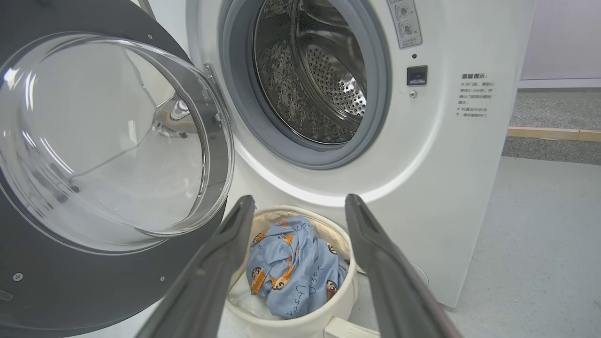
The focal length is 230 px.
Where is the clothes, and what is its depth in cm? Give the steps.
Pixel: (296, 267)
Endpoints: (260, 296), (324, 240)
Size in the image = sqrt((324 - 260)**2 + (296 - 240)**2) = 85 px
True size ~ 14.4 cm
Depth = focal length * true size / size in the image = 230 * 14.4 / 85 = 39.0 cm
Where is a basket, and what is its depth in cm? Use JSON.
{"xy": [291, 324], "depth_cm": 30.4}
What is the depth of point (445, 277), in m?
0.376
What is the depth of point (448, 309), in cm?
42.8
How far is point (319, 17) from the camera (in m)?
0.532
